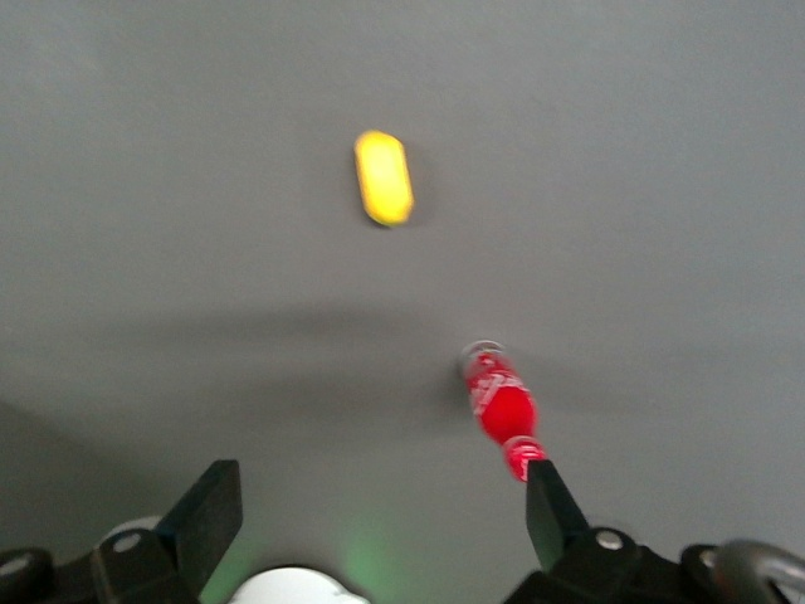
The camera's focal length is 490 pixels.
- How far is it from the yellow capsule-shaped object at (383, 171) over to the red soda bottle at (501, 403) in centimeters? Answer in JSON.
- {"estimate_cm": 21.5}
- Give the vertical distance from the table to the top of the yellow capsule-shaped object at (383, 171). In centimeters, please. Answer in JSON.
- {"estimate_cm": 4.7}
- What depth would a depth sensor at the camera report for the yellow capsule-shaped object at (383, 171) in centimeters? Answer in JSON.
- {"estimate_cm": 40.9}
